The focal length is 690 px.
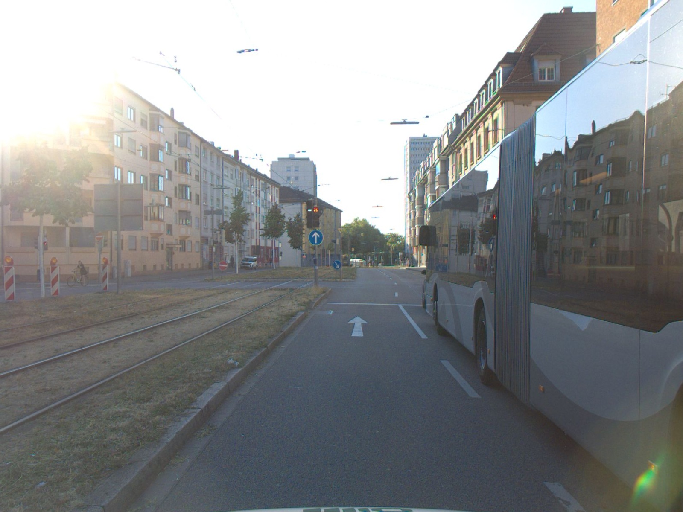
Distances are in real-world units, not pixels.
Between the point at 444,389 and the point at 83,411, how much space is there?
4.11 meters

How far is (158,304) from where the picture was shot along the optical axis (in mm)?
22174

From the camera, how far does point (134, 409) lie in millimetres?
6431

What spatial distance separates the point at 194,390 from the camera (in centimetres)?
712

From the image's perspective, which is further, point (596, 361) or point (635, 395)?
point (596, 361)

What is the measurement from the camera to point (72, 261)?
52.0 m

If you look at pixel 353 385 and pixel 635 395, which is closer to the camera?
pixel 635 395

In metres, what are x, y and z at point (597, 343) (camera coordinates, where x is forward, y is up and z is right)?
(4.49, -0.54, 1.65)

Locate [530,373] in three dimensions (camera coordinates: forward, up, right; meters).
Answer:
(6.43, -1.04, 1.75)

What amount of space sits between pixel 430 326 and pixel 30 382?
9794mm

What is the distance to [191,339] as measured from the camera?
12.7m

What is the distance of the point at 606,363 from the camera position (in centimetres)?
440

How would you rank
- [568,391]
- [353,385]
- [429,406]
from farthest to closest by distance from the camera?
[353,385]
[429,406]
[568,391]

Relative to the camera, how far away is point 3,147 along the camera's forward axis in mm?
50265

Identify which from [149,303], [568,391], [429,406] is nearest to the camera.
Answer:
[568,391]

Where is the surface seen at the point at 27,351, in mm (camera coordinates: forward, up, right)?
(11027, -1475, -5085)

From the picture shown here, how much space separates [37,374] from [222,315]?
9482 mm

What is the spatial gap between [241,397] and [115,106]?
54.9m

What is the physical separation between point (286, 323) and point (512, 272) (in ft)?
27.0

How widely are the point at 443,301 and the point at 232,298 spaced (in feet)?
46.3

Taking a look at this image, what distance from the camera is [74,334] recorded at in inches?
543

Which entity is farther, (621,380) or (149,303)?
(149,303)

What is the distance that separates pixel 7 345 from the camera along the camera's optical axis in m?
12.0
